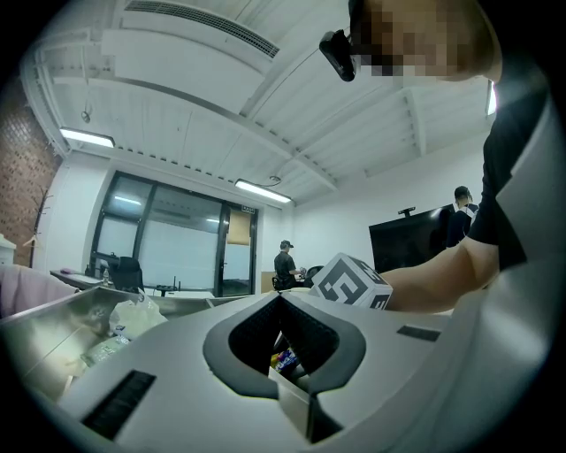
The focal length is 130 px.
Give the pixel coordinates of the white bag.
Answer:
(133, 312)

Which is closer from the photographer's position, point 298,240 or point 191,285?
point 191,285

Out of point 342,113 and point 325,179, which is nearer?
point 342,113

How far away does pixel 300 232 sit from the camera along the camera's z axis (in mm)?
3555

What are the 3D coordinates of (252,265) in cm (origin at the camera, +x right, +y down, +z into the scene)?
(-76.3, 102.5, 325.8)

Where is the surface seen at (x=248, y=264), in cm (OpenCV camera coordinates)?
(-84.1, 96.6, 320.7)

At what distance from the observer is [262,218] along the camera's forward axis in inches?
139.24

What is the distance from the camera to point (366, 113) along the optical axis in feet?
4.248

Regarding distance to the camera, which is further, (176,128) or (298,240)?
(298,240)

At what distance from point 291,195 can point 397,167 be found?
100.99 inches

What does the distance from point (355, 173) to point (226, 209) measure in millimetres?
3113

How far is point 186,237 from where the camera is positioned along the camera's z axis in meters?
2.454

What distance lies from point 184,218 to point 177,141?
1.553m

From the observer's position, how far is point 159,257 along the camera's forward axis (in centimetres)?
200.8

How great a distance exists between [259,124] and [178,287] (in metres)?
3.216

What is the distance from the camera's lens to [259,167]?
2506 millimetres

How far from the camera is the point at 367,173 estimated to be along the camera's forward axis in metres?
2.409

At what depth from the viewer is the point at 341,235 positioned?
2.639 m
